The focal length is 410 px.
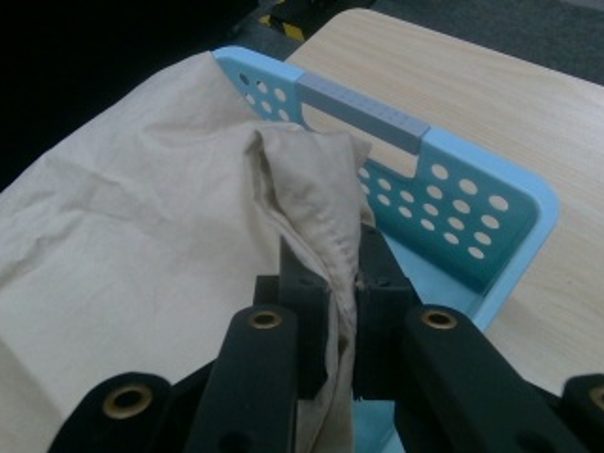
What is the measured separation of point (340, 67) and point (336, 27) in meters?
0.054

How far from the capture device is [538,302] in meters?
0.228

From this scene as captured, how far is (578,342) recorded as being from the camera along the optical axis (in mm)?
215

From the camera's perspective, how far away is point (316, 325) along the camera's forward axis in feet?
0.262

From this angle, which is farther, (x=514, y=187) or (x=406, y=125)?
(x=406, y=125)

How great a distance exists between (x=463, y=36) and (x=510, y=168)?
1.313 m

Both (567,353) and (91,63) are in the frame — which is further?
(91,63)

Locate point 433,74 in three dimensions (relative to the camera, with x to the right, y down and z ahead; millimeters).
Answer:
(102, -119, 324)

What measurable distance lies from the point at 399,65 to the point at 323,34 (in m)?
0.081

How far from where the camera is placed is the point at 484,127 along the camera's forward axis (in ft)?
0.955

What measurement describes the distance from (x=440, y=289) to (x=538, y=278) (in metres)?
0.054

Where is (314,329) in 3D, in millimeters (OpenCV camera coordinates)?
(2, 20, 80)

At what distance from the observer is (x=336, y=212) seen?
0.323ft

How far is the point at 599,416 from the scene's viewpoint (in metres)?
0.054

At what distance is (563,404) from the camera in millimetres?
60

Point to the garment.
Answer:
(125, 284)

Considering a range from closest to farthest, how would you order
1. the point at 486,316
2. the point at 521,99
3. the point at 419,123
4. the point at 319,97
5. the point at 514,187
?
the point at 486,316
the point at 514,187
the point at 419,123
the point at 319,97
the point at 521,99

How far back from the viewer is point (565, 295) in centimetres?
22.7
